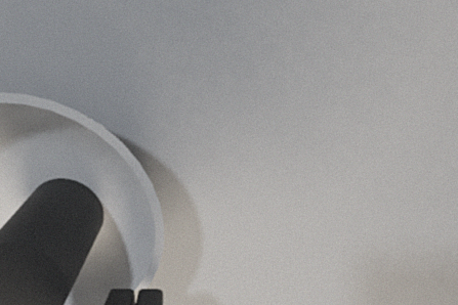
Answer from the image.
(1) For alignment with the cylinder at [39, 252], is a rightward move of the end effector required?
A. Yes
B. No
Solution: B. No
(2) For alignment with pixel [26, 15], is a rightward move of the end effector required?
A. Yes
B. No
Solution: B. No
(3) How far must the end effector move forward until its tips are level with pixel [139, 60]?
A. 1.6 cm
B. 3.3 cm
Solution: B. 3.3 cm
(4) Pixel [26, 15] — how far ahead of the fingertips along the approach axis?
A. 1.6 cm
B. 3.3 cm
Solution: B. 3.3 cm
